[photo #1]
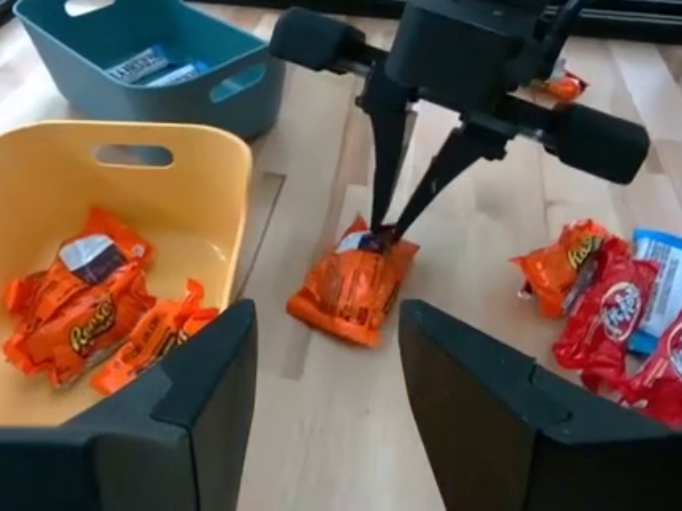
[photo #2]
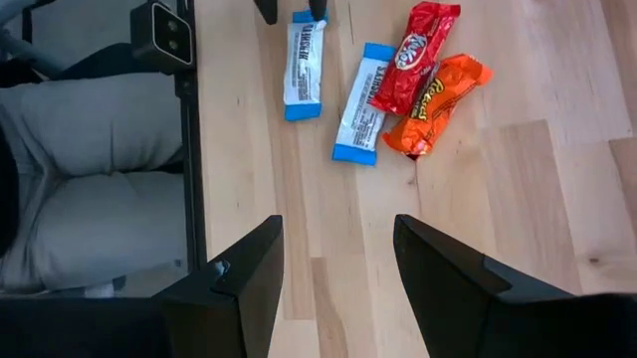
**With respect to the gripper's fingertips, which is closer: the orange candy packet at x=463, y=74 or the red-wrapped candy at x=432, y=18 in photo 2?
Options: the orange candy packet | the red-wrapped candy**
the orange candy packet

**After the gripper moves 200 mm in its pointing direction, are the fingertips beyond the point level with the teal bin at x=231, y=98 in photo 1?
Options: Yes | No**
No

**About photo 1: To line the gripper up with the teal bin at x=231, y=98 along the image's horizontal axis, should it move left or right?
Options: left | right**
left

